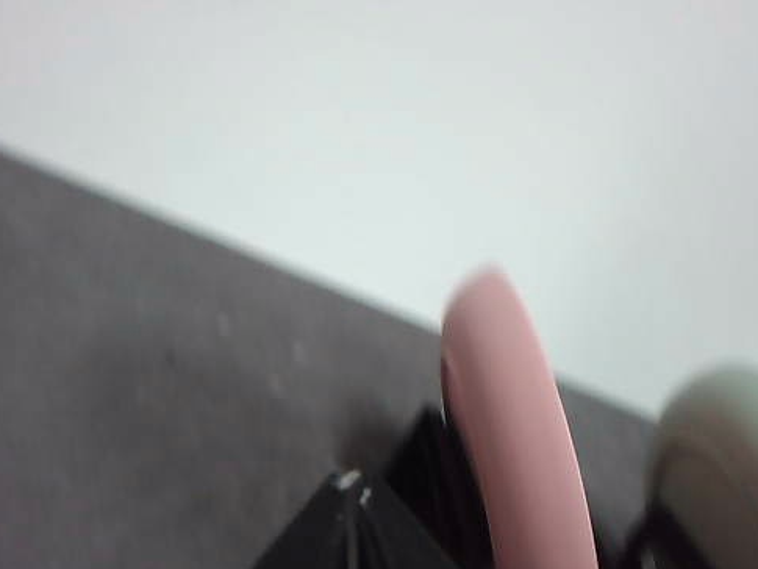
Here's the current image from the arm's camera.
Q1. Please report the distance between the lens and the green plate @ (x=747, y=527). Reply in plain English.
A1. I'd estimate 0.333 m.

Q2. You're trying to reach the green plate @ (x=747, y=527). Move left or right? Reply in plain English.
A2. I'm going with right.

Q3. In the wrist-mounted camera's frame, is an up or a down shift needed to point at the green plate @ (x=747, y=527)? Reply in plain English.
A3. Should be down.

Q4. The pink plate @ (x=516, y=465) — left of the gripper or not?
A4. no

Q5. Forward distance along the tool axis, fingertips to the pink plate @ (x=516, y=465)? Reply in plain English.
A5. Close to 0.117 m.

